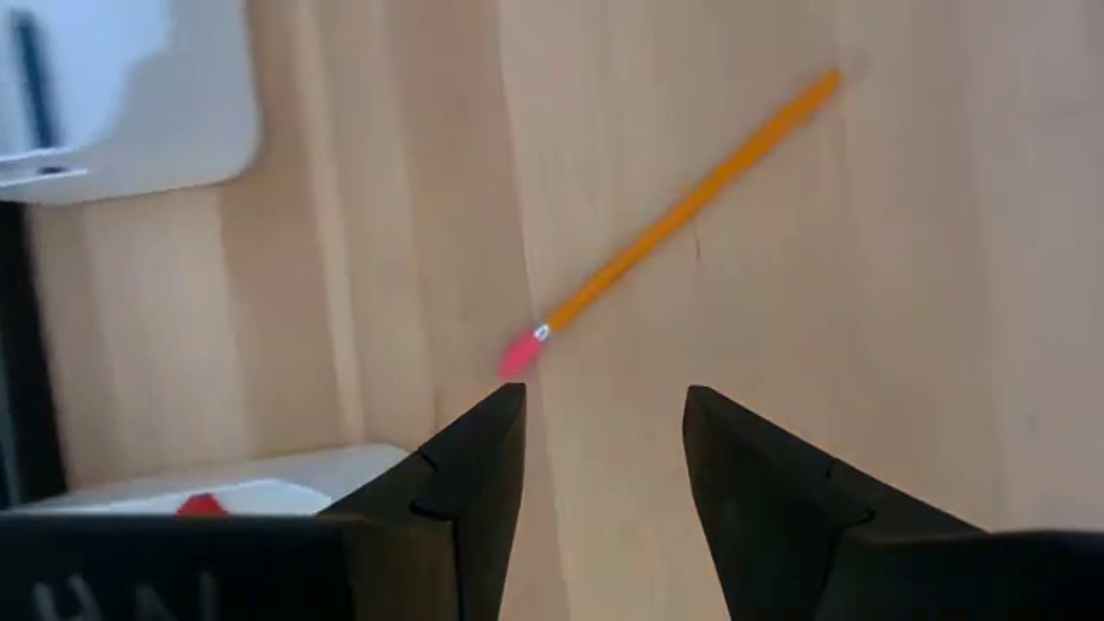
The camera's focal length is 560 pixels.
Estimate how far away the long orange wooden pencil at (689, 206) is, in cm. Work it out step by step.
Actual size ≈ 19.3 cm
Endpoints: (499, 373), (841, 74)
Apparent size = sqrt((841 - 499)^2 + (373 - 74)^2) = 454 px
Distance = focal length * actual size / apparent size = 560 * 19.3 / 454 = 23.8 cm
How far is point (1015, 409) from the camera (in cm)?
23.1
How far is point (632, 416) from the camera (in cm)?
24.7
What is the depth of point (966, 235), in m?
0.230
